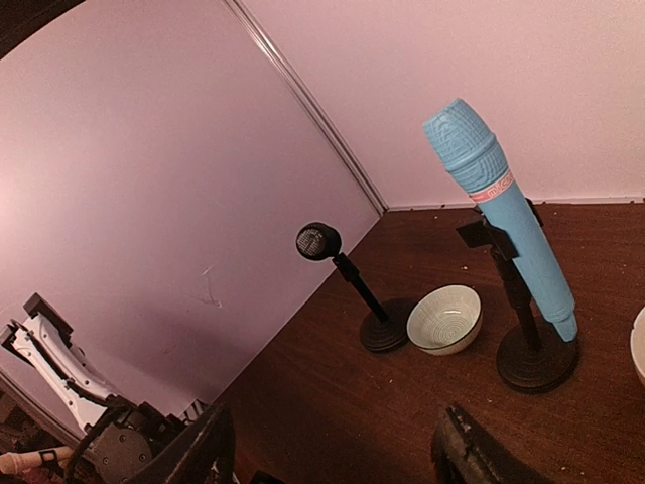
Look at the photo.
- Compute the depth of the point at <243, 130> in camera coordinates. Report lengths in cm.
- 78.5cm
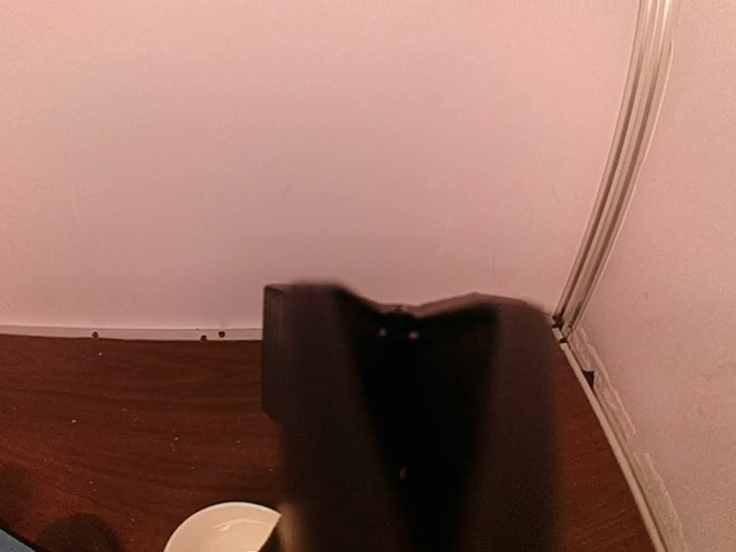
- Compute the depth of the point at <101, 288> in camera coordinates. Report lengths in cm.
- 43.5cm
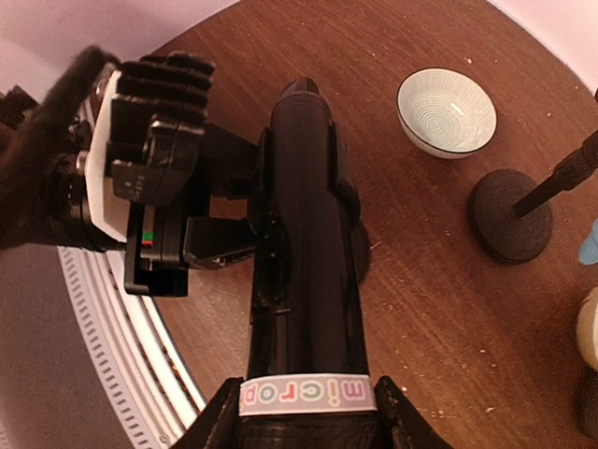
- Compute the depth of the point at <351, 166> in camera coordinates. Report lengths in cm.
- 34.8cm
